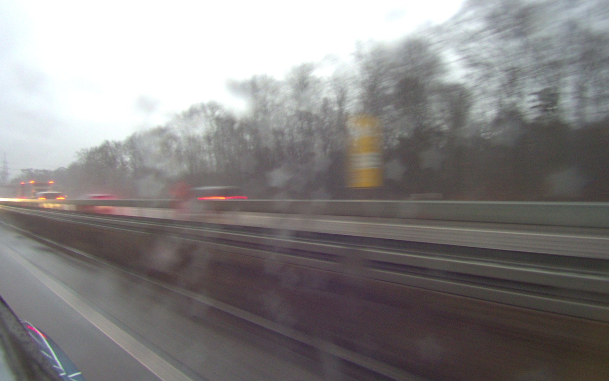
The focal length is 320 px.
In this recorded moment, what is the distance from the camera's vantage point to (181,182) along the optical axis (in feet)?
232

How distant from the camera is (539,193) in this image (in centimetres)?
261

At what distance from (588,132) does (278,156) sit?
139 ft

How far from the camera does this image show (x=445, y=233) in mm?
3236

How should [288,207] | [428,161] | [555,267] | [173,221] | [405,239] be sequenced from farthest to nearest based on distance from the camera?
[428,161] > [173,221] > [288,207] > [405,239] > [555,267]

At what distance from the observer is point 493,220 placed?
9.17 ft

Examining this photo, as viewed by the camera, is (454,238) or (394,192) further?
(394,192)

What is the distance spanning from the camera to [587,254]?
2.83 meters

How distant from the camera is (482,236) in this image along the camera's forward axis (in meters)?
3.08

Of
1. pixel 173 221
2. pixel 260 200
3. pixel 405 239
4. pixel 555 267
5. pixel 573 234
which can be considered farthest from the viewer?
pixel 173 221

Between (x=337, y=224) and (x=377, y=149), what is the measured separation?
17.8 m

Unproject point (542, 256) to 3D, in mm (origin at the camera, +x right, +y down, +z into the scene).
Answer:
(2334, 626, 3048)

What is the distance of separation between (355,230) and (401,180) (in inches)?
31.2

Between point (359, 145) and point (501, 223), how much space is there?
17717mm

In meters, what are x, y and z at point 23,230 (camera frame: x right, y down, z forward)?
(-11.49, 1.68, 13.15)

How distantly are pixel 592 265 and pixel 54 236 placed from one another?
13.1m

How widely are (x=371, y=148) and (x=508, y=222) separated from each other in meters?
19.3

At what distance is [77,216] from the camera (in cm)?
1190

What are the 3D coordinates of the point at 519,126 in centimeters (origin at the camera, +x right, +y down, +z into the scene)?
(2741, -766, 3955)

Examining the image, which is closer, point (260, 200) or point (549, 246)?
point (549, 246)

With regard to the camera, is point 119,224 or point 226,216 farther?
point 119,224

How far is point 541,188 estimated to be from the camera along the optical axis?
2589 mm

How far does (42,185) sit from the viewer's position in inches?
1970
